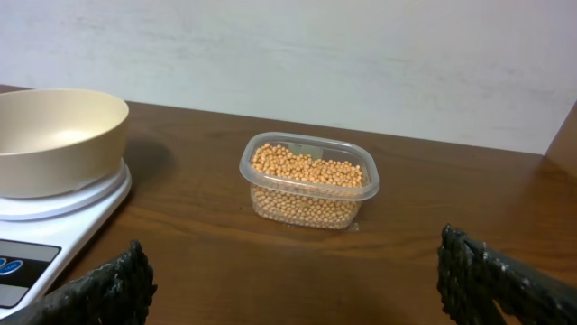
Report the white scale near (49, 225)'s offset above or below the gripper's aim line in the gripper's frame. 102 mm down
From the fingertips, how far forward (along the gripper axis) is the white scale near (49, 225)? 157 mm
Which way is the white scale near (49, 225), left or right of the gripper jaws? Left
